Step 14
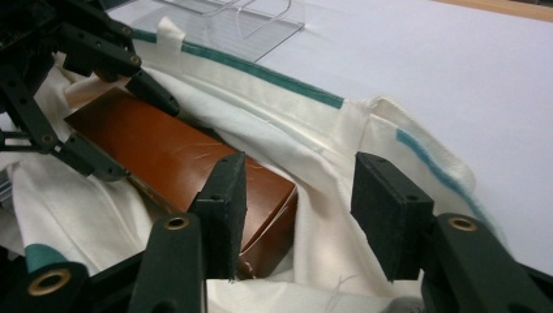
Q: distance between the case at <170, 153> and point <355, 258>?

0.130 meters

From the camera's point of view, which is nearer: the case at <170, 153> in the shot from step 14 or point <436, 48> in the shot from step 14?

the case at <170, 153> in the shot from step 14

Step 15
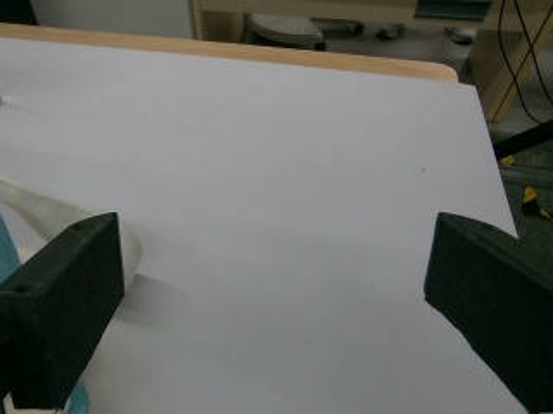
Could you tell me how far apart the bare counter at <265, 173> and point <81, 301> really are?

0.225 meters

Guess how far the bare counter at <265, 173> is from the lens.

0.292 meters

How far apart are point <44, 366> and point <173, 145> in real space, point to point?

0.269 meters

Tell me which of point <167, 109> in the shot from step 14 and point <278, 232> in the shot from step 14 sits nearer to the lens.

point <278, 232> in the shot from step 14

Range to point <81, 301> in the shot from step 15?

0.073 meters

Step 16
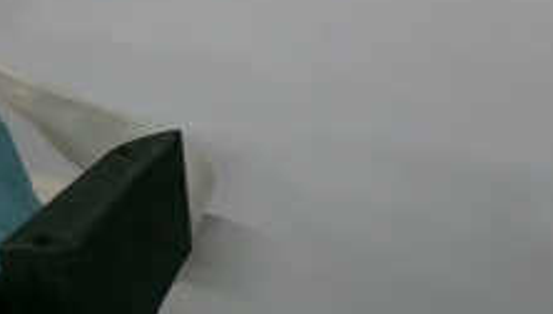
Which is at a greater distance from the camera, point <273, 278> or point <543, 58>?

point <543, 58>

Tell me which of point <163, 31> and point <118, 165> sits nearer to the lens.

point <118, 165>

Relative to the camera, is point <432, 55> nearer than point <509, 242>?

no

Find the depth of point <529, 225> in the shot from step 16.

0.207 meters

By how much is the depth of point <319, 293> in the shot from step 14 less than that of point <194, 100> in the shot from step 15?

0.221 meters

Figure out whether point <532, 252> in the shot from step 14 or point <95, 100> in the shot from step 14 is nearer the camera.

point <532, 252> in the shot from step 14

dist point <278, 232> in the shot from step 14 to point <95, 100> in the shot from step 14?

0.180 meters

